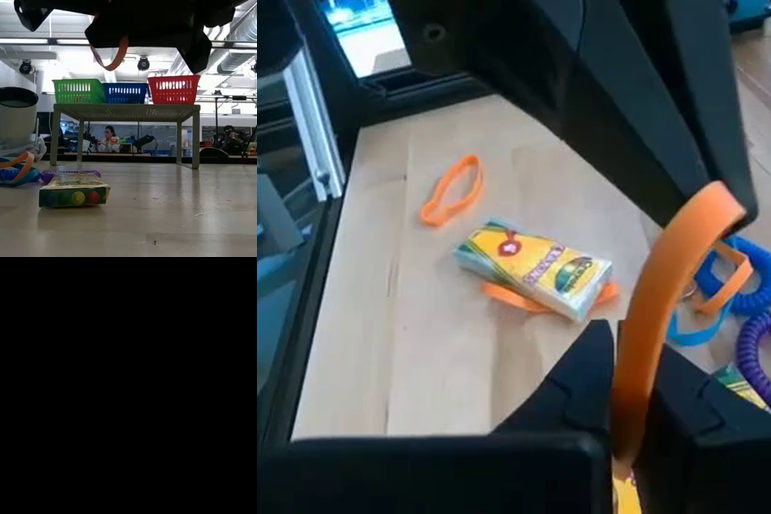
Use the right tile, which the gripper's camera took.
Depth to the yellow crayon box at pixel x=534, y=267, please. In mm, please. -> 267 millimeters.
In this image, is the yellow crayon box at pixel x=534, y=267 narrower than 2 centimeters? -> Nope.
